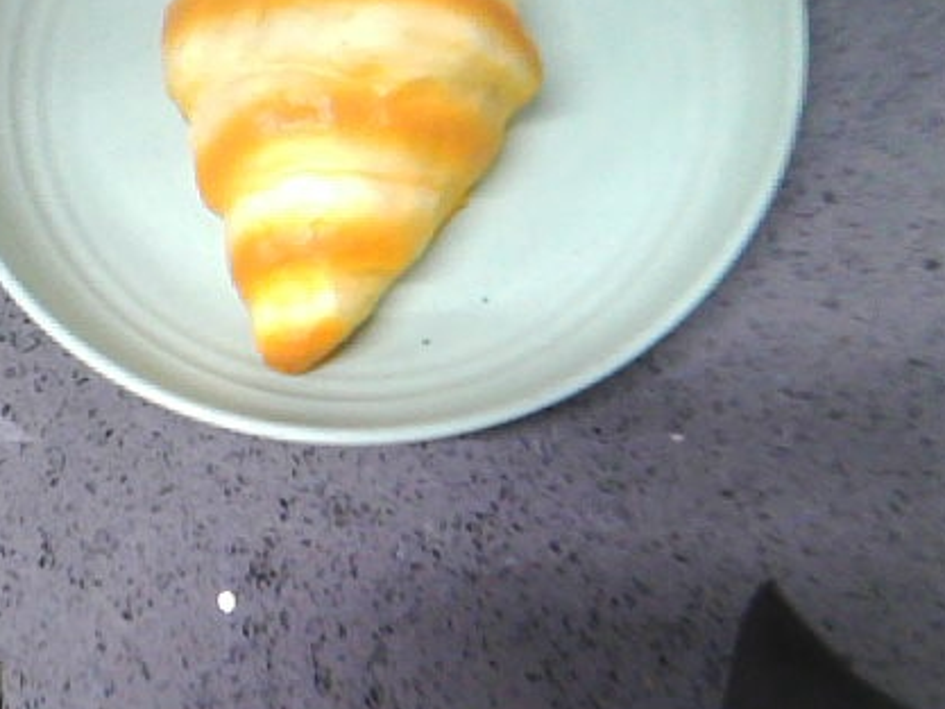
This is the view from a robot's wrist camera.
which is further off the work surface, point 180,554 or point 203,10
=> Point 203,10 is higher.
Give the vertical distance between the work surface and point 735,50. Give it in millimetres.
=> Its height is 18 mm.
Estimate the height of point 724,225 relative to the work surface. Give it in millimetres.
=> It's 24 mm up.
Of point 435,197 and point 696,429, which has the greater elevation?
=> It's point 435,197.
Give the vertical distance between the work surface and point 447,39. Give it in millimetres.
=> It's 47 mm up.
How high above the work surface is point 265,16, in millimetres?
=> Its height is 48 mm.
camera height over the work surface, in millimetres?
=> The camera is at 248 mm.
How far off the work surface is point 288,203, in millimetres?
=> Its height is 36 mm.
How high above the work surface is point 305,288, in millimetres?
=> It's 29 mm up.
